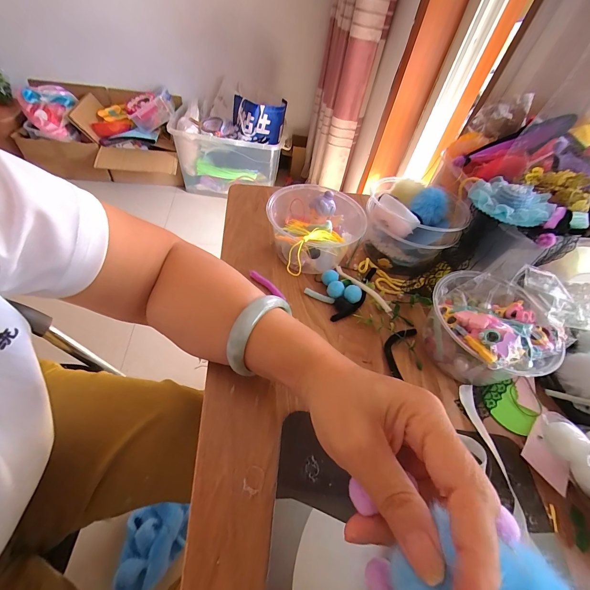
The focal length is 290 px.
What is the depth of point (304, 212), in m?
0.32
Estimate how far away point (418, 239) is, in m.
0.32
